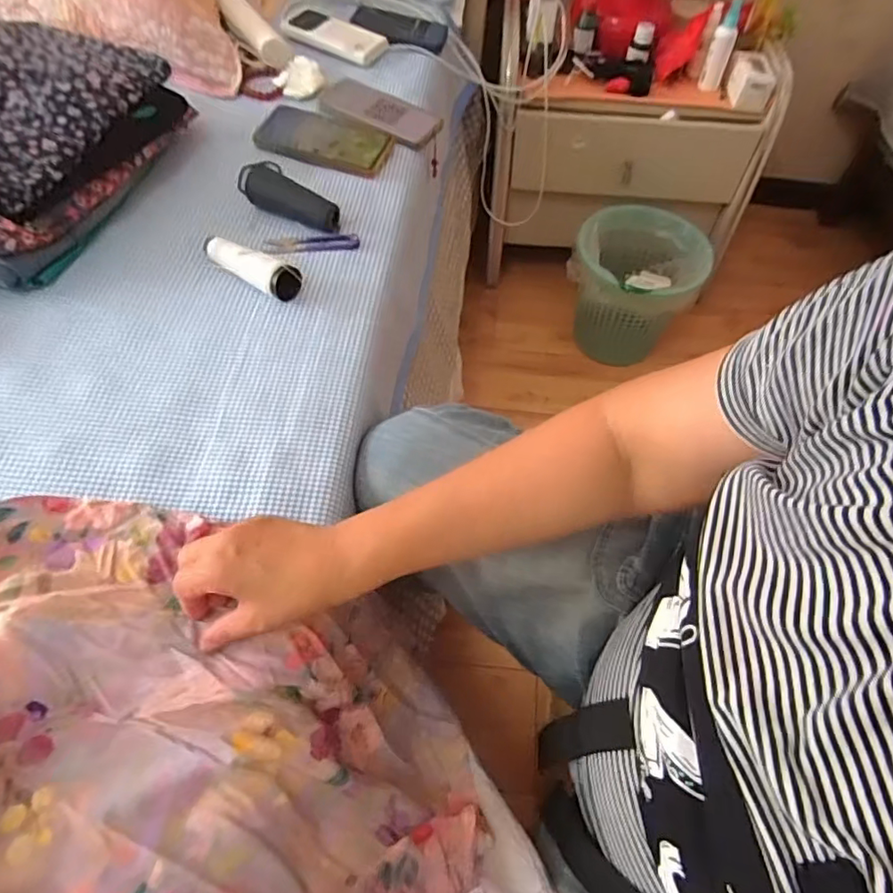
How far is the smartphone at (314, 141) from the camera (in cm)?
71.5
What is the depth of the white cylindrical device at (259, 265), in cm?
56.6
